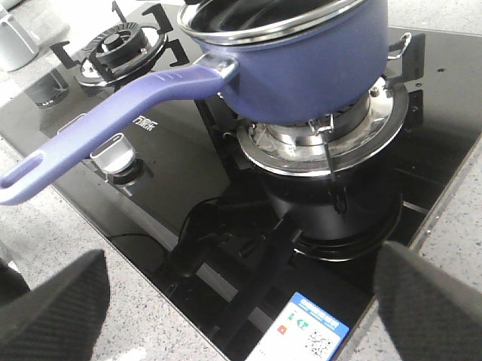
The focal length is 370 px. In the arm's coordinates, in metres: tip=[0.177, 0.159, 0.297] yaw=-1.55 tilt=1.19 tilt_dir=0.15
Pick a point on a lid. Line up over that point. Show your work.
Lid: pixel (221, 18)
Where the gripper would land: below the picture
Error right in the picture ≈ -0.018 m
Error up in the picture ≈ 0.247 m
Picture right, in the arm's axes = (cos(yaw), sin(yaw)) = (cos(-1.55), sin(-1.55)) = (0.021, -1.000)
Picture up, in the arm's axes = (-sin(yaw), cos(yaw)) = (1.000, 0.021)
Move = error right × picture right + error up × picture up = -0.018 × (0.021, -1.000) + 0.247 × (1.000, 0.021) = (0.247, 0.023) m
New position = tip + move = (0.177, 0.159) + (0.247, 0.023) = (0.424, 0.182) m
Distance to move = √(0.247² + 0.023²) = 0.248 m
Lined up already (within 0.02 m)? 0.248 ≥ 0.02, so no
